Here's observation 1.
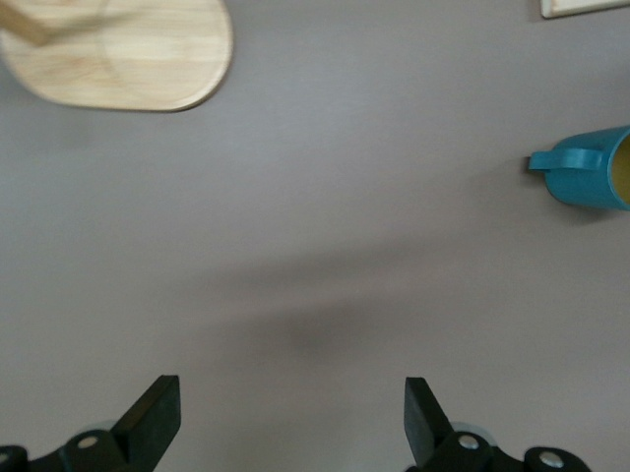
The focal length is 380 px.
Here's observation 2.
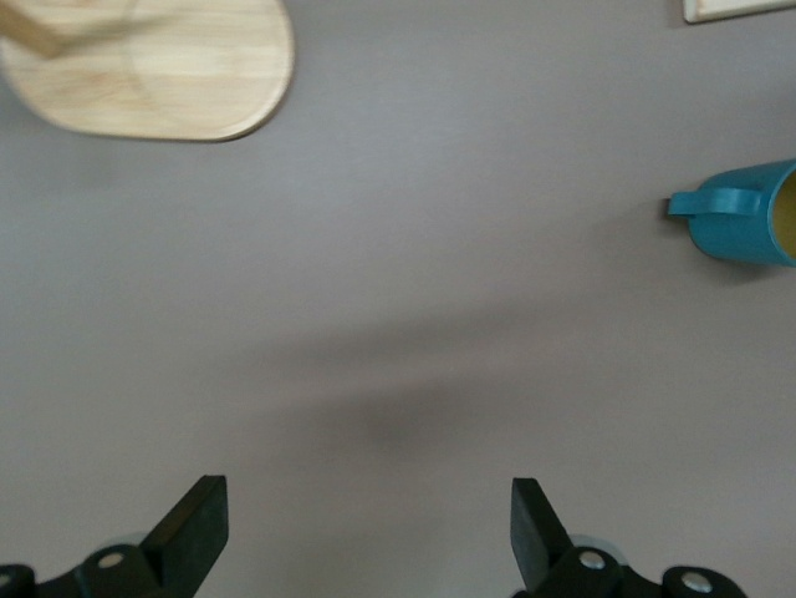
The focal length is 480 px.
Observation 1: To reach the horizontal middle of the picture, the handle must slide left.
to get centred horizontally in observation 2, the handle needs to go left.
